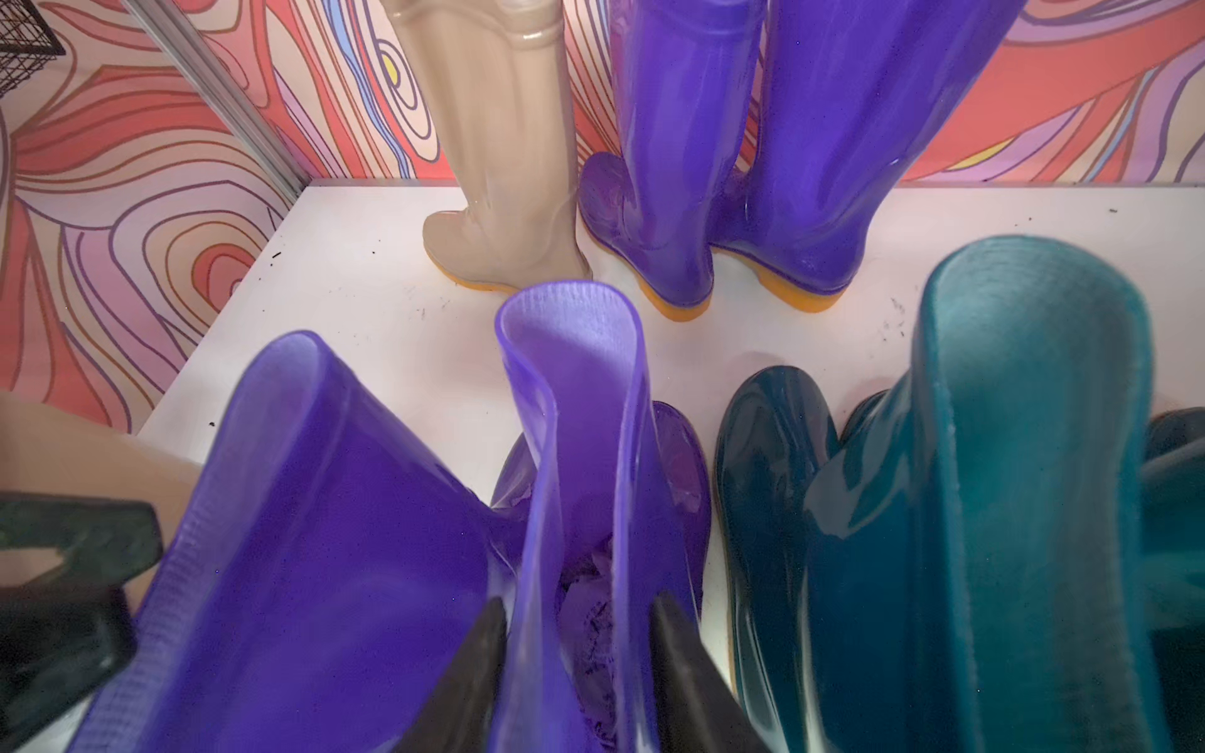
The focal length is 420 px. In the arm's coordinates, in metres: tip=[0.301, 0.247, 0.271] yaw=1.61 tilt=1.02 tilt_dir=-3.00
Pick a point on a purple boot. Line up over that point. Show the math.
Purple boot: pixel (872, 66)
Spot straight below the gripper: (639, 644)
Offset right in the picture ≈ 0.170 m
Offset up in the picture ≈ 0.285 m
Picture right, in the arm's axes = (cos(yaw), sin(yaw)) = (cos(1.61), sin(1.61)) = (-0.039, 0.999)
Picture up, in the arm's axes = (-sin(yaw), cos(yaw)) = (-0.999, -0.039)
Move = offset right · picture right + offset up · picture up = 0.170 · (-0.039, 0.999) + 0.285 · (-0.999, -0.039) = (-0.291, 0.159) m
Goal = tip + move = (0.301, 0.247) + (-0.291, 0.159) = (0.010, 0.406) m
Distance to move = √((-0.291)² + 0.159²) = 0.332 m
Lined up before the move (within 0.02 m)? 0.332 ≥ 0.02, so no
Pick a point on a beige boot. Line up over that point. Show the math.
Beige boot: pixel (483, 48)
Spot straight below the gripper: (639, 644)
Offset right in the picture ≈ -0.071 m
Offset up in the picture ≈ 0.304 m
Picture right, in the arm's axes = (cos(yaw), sin(yaw)) = (cos(1.61), sin(1.61)) = (-0.039, 0.999)
Picture up, in the arm's axes = (-sin(yaw), cos(yaw)) = (-0.999, -0.039)
Move = offset right · picture right + offset up · picture up = -0.071 · (-0.039, 0.999) + 0.304 · (-0.999, -0.039) = (-0.301, -0.083) m
Goal = tip + move = (0.301, 0.247) + (-0.301, -0.083) = (0.000, 0.164) m
Distance to move = √((-0.301)² + (-0.083)²) = 0.312 m
Lined up before the move (within 0.02 m)? 0.312 ≥ 0.02, so no
